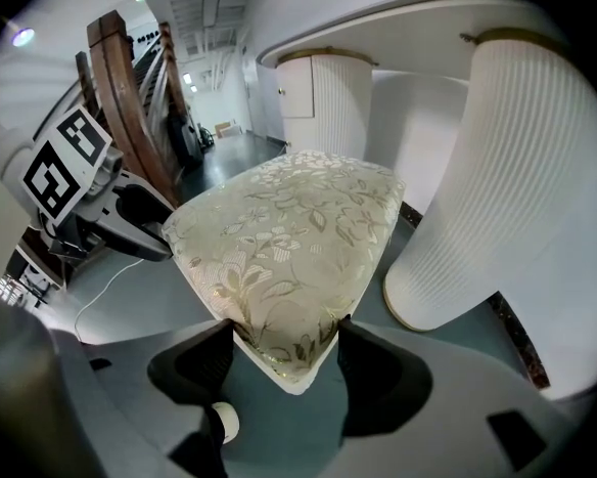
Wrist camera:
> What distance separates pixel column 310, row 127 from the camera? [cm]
53.2
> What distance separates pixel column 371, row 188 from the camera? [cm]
15.1
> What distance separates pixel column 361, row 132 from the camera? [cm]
56.7
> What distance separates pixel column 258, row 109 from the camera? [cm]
216.2
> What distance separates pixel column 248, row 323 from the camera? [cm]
7.9
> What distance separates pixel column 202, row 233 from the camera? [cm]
11.7
